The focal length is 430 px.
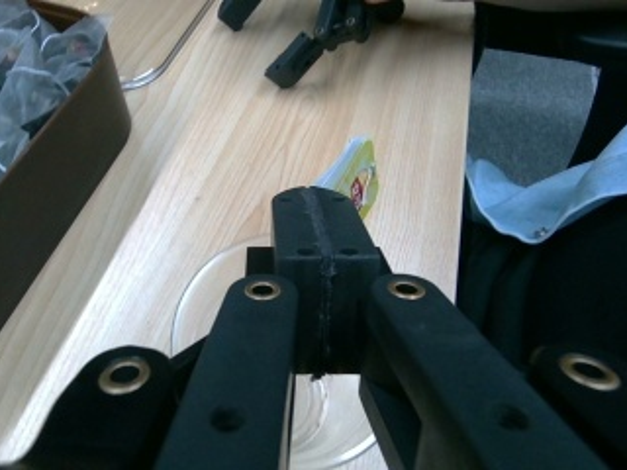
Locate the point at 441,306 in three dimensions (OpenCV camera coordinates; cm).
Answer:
(2.2, 1.2, 7.6)

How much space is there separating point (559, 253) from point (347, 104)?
0.171m

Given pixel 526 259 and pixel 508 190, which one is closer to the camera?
pixel 526 259

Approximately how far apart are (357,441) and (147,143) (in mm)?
217

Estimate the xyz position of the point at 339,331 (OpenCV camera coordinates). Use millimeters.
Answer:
(5, 21, 92)

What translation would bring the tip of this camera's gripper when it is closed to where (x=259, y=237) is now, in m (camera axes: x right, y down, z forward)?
(-0.033, 0.000, 0.137)

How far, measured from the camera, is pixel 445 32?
0.381 m

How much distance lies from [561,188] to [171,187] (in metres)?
0.255

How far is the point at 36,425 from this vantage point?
18.2cm

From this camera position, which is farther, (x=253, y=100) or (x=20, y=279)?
(x=253, y=100)

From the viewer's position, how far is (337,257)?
0.295 ft

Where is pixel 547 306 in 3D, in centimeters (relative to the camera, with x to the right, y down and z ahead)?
(13.8, 4.3, 26.4)

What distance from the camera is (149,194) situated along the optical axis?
0.254 metres

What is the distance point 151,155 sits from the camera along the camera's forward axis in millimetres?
270

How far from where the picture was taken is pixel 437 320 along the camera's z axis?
0.234 feet

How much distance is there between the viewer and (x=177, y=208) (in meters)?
0.252

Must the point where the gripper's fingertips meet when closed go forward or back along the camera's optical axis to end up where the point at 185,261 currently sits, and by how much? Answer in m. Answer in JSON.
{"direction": "forward", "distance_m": 0.122}

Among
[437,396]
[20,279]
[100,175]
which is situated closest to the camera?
[437,396]

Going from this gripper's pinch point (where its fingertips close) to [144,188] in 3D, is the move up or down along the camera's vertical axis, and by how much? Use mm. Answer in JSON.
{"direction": "up", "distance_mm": 31}

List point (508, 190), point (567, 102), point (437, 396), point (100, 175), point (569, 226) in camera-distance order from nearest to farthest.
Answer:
point (437, 396) → point (100, 175) → point (569, 226) → point (508, 190) → point (567, 102)

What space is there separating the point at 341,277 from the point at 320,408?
0.440ft

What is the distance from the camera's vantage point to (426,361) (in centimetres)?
6.2

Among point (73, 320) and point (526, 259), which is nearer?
point (73, 320)

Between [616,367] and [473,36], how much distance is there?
38.6 centimetres

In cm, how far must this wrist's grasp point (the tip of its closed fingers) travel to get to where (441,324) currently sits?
4.8

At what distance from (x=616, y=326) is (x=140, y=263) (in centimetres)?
25.2

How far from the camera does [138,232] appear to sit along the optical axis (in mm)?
240
